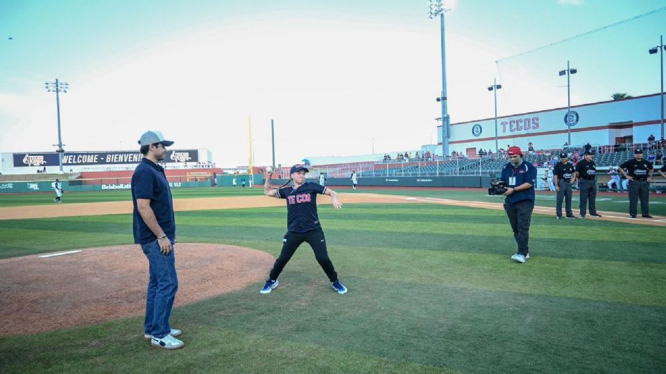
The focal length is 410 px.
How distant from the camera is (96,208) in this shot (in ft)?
70.8

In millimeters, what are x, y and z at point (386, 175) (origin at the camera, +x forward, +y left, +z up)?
(40688, -5278, 1138)

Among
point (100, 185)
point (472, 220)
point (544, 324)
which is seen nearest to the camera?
point (544, 324)

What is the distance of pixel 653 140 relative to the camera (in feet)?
97.8

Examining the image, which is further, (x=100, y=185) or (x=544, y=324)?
(x=100, y=185)

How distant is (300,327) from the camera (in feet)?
14.0

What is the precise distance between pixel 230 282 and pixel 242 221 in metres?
8.12

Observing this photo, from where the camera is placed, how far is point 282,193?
18.7 ft

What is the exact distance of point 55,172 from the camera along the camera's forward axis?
73438 millimetres

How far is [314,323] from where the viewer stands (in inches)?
173

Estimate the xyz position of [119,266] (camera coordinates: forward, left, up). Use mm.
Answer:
(7289, 3801, -1428)

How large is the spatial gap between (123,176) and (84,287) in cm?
6628

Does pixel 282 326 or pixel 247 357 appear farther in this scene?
pixel 282 326

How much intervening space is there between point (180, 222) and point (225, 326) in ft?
36.7

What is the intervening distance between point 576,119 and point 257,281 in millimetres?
46530

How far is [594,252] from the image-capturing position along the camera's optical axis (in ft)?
24.6

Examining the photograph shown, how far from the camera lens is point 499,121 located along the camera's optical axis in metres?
51.2

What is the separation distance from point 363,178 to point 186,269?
36064 mm

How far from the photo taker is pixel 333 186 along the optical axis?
149 ft

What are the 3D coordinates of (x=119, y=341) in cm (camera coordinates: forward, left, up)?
(405, 211, -154)

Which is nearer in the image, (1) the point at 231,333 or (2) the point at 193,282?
(1) the point at 231,333

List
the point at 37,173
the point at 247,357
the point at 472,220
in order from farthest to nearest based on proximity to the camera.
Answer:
the point at 37,173 > the point at 472,220 > the point at 247,357

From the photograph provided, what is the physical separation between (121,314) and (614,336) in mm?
5255
